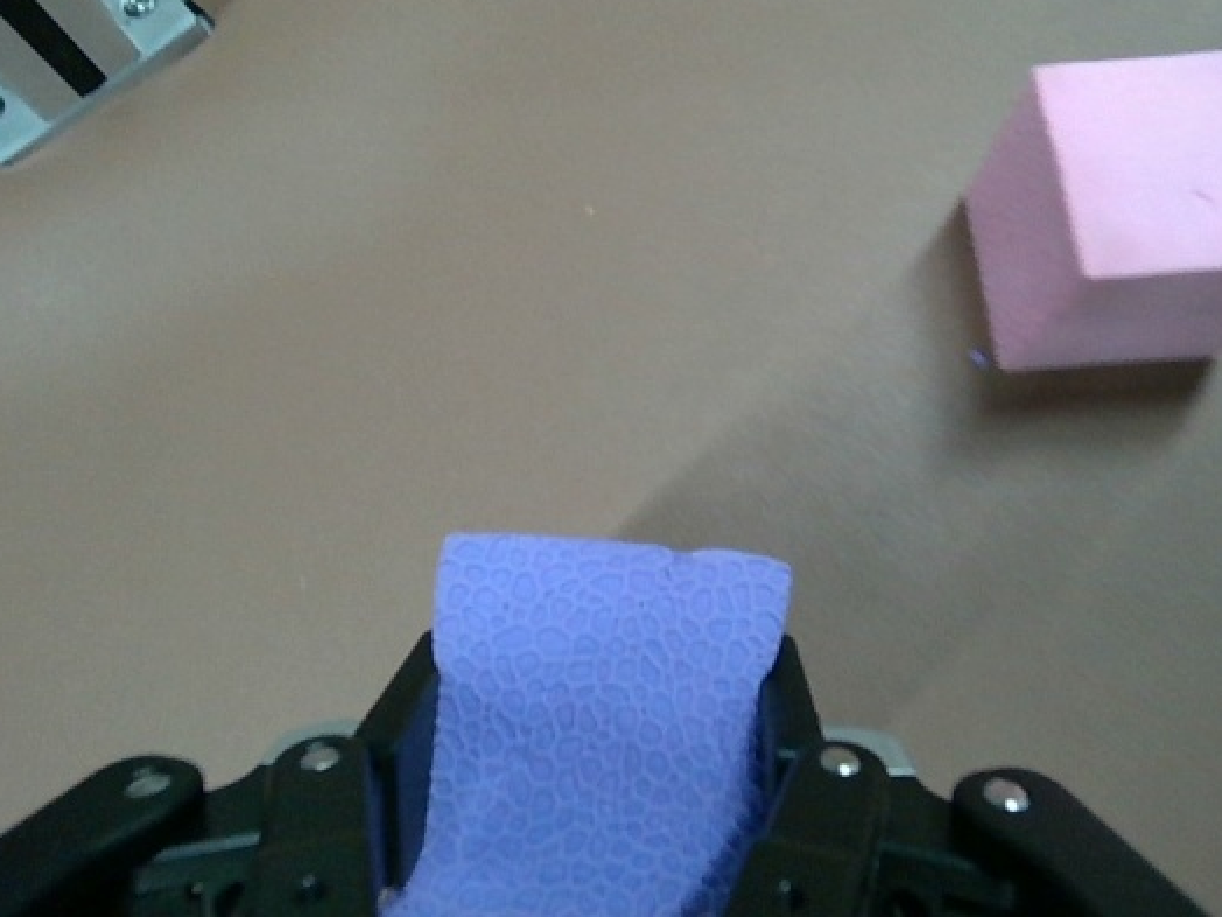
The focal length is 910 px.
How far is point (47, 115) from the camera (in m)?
0.290
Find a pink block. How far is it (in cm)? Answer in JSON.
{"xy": [1155, 204], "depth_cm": 20.6}
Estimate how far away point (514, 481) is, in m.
0.249
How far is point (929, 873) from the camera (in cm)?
10.4
